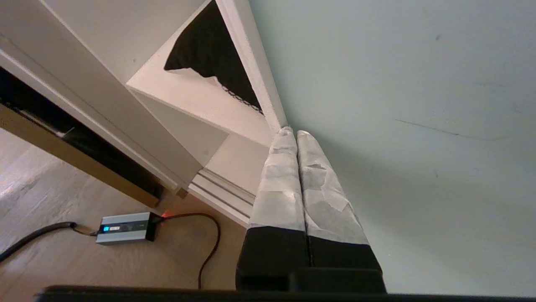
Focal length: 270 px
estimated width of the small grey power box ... 105 millimeters
